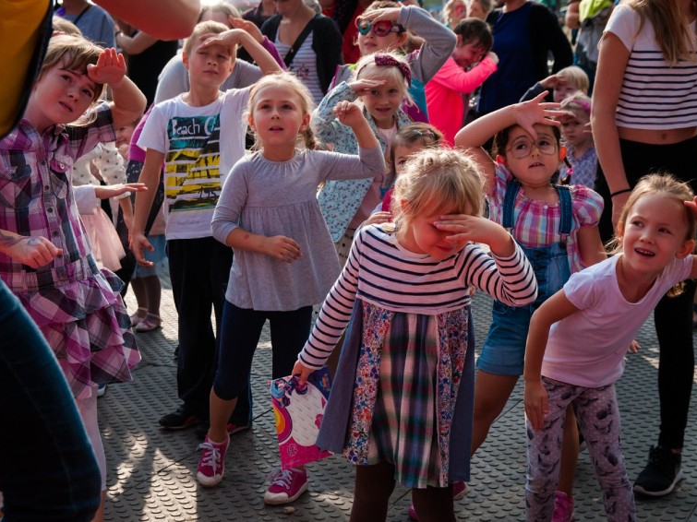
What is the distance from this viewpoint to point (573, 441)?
3155 millimetres

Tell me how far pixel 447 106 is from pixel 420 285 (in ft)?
12.6

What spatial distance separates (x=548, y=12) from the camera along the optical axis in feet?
20.9

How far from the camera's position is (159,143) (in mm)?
3937

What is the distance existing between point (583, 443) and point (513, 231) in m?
1.10

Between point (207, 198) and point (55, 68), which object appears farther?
point (207, 198)

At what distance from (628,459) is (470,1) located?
6074mm

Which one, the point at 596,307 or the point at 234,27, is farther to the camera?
the point at 234,27

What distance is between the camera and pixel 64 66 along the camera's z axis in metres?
2.84

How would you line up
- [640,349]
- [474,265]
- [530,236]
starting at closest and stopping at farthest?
[474,265]
[530,236]
[640,349]

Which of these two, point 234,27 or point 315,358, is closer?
point 315,358

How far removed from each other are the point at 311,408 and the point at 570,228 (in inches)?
42.7

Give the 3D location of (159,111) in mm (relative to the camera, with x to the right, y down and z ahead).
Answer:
(-819, -649, 3967)

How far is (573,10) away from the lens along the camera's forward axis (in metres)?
10.0

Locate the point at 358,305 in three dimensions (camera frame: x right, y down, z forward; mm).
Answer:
(30, 132, 2710)

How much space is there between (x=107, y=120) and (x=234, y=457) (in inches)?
58.1

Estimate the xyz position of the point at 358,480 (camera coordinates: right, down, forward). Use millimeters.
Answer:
(30, 656, 2741)

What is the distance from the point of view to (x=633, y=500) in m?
2.92

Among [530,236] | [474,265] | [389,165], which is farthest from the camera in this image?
[389,165]

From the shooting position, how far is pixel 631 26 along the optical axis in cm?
325

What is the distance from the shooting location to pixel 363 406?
2.66m

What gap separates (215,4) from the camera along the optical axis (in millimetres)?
5393

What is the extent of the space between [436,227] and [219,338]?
61.7 inches
